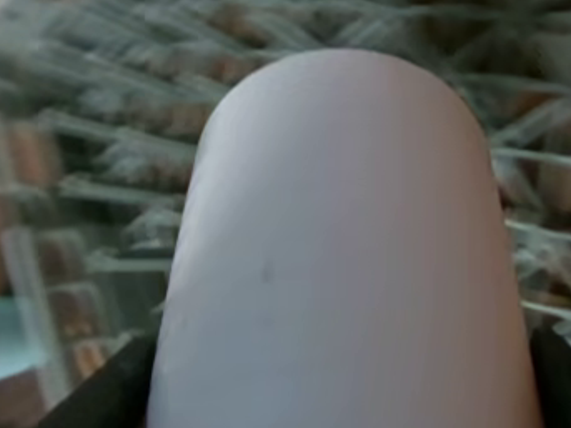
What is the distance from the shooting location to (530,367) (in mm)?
86

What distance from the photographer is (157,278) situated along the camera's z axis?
41.7cm

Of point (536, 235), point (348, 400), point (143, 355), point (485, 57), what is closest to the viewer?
point (348, 400)

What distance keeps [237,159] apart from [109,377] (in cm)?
4.0

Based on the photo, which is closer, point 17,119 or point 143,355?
point 143,355

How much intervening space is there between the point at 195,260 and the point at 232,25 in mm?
326

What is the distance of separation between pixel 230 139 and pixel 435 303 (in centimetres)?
4.9

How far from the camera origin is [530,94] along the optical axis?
0.893 feet

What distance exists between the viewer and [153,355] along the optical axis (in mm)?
100

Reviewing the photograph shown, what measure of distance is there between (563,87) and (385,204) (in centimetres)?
22.7

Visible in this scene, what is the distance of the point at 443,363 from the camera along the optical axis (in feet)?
0.243

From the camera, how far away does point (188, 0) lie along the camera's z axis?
40.4 centimetres

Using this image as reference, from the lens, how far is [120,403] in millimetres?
85

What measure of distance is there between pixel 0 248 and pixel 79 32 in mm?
223

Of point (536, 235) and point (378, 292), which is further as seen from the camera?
point (536, 235)

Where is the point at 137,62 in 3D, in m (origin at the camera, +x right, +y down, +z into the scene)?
(-0.115, -0.120, 0.435)

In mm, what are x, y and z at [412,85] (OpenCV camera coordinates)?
(25, -25, 103)

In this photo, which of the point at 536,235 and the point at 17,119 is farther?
the point at 17,119

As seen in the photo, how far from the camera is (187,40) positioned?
40.7 centimetres

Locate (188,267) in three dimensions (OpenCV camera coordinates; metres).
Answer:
(-0.016, 0.009, 0.094)

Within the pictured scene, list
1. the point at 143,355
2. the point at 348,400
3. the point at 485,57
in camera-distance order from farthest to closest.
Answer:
the point at 485,57 → the point at 143,355 → the point at 348,400

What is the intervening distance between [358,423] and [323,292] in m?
0.018

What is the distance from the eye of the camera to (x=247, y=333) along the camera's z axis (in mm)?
78
